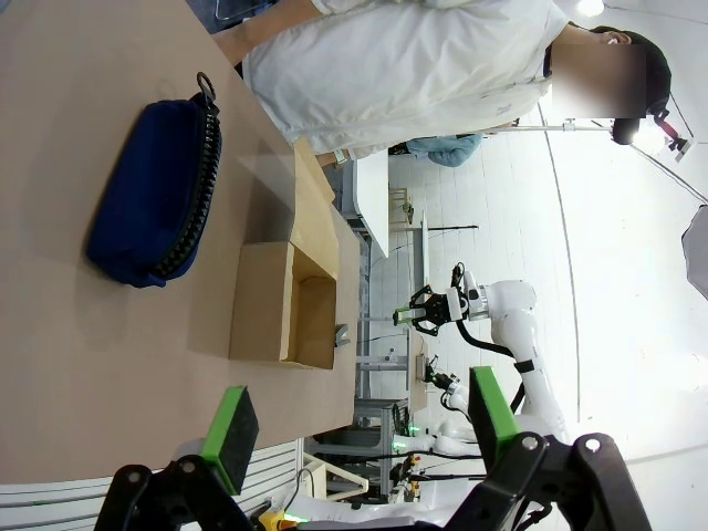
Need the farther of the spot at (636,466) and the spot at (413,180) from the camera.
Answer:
the spot at (413,180)
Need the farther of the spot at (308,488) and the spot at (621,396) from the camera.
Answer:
the spot at (621,396)
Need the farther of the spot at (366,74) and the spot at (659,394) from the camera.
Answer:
the spot at (659,394)
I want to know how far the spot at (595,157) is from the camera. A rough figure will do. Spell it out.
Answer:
fourteen feet
